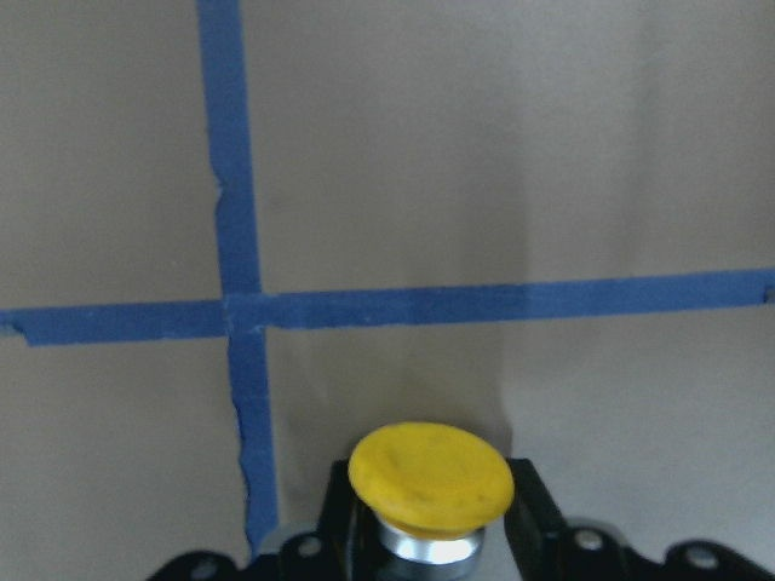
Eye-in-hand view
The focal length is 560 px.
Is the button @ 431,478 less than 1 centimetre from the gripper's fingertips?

No.

